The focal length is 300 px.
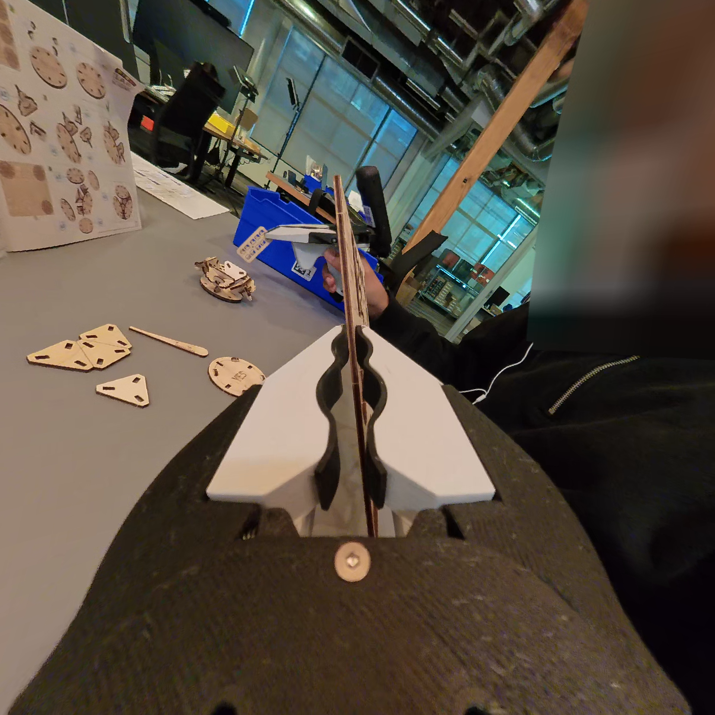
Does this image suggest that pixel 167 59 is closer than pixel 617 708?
No

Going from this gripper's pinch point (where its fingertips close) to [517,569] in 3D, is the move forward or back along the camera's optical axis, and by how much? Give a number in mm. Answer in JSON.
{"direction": "back", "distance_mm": 103}

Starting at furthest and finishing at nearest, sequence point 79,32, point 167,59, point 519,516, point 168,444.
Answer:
1. point 167,59
2. point 79,32
3. point 168,444
4. point 519,516

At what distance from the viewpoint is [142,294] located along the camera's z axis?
28.9cm

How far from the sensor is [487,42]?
123.19 inches

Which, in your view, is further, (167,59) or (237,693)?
(167,59)

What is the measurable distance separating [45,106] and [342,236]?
311mm

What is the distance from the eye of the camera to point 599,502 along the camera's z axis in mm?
248

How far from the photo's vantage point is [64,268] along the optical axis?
256 millimetres

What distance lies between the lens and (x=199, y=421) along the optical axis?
8.33 inches

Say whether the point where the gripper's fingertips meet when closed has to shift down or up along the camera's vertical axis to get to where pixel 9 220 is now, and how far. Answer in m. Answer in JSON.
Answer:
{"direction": "up", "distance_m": 0.090}

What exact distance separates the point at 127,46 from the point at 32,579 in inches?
20.53

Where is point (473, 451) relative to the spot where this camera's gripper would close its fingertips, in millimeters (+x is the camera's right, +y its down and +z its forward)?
(29, 38, -79)

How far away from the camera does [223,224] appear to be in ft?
2.022

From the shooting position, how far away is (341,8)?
3.896 metres

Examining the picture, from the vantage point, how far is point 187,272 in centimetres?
37.4

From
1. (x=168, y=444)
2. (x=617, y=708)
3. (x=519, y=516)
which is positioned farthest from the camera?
(x=168, y=444)

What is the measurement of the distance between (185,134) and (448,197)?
2.096 metres

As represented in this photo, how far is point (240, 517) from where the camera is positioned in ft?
0.197

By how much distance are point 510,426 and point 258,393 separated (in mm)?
357

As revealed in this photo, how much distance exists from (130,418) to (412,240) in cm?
306.0

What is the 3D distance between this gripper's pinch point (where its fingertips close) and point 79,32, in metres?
0.411

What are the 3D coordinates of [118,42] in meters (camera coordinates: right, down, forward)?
(-0.265, -0.350, 0.333)

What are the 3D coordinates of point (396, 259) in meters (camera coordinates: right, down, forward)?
(0.328, -0.827, 2.527)

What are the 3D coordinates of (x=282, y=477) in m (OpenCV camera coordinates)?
(-0.017, 0.027, 0.068)

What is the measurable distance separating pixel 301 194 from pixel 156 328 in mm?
1672
